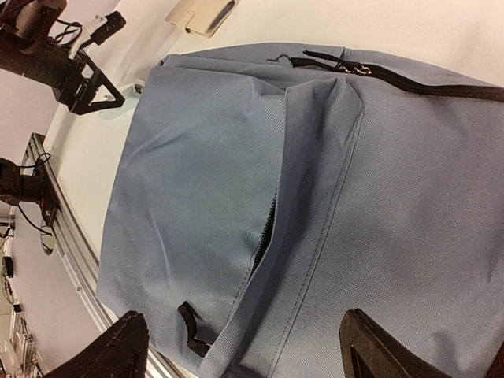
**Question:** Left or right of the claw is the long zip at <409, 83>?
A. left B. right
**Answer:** B

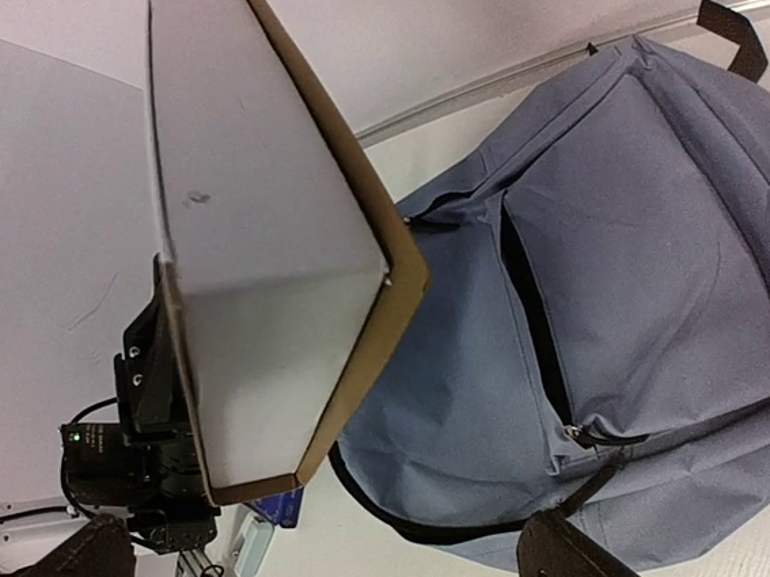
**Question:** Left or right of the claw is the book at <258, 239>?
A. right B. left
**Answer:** B

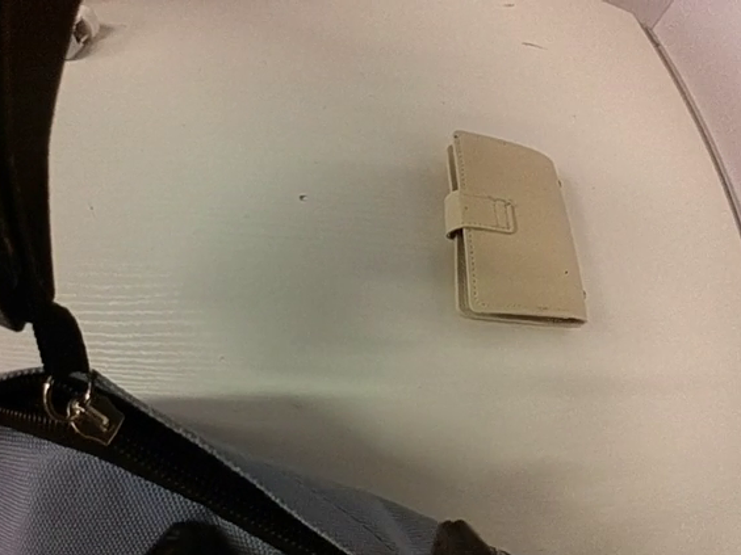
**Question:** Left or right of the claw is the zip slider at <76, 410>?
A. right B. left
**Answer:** B

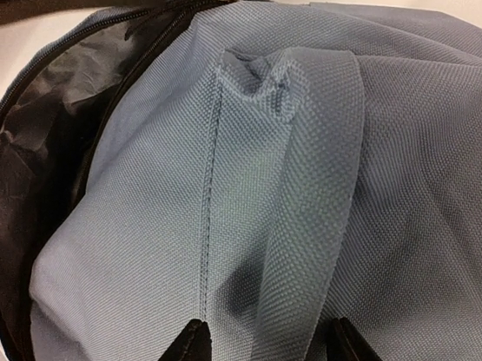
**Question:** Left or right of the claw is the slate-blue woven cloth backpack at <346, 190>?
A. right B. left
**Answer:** A

